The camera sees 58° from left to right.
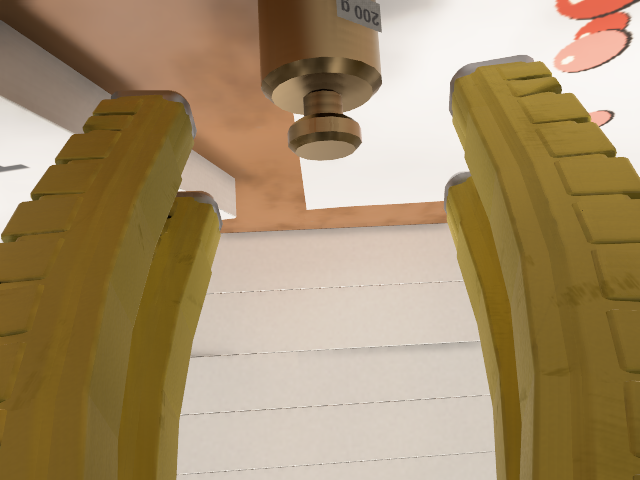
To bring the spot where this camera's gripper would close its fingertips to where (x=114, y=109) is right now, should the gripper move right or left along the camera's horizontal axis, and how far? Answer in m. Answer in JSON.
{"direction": "left", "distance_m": 0.047}

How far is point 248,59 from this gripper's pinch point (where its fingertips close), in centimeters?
6.1

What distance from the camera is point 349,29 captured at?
132 mm

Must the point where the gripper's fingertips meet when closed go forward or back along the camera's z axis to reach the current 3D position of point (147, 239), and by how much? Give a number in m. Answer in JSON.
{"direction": "back", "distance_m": 0.036}

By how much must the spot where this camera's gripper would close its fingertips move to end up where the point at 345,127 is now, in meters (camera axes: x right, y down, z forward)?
(0.005, -0.007, -0.011)

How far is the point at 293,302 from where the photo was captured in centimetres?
44.9

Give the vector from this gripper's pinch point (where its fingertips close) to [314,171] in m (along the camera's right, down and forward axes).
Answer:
(-0.004, -0.018, 0.162)

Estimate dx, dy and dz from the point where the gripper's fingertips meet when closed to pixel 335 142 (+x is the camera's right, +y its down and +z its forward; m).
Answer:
(0.002, -0.004, -0.010)

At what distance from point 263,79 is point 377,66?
2.7 centimetres

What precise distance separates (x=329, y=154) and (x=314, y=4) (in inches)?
1.37

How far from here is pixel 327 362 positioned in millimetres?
444

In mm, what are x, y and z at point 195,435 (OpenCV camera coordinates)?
(-92, 144, 427)

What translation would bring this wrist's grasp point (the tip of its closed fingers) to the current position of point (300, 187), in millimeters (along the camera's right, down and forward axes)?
(-13, -12, 193)

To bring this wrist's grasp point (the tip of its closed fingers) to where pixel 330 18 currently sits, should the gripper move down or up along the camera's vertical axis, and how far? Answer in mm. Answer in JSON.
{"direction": "up", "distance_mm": 31}

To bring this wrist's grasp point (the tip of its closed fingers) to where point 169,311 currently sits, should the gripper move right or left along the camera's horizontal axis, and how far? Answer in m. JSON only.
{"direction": "left", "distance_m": 0.034}

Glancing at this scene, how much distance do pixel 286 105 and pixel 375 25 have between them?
2.9cm

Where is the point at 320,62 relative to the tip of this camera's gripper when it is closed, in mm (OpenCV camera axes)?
(-1, -21, -16)

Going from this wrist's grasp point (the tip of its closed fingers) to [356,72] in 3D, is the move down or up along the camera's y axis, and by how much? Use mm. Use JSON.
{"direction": "up", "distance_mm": 20}

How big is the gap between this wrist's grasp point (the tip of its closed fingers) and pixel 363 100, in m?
0.02

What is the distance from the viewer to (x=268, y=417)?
43.3 centimetres
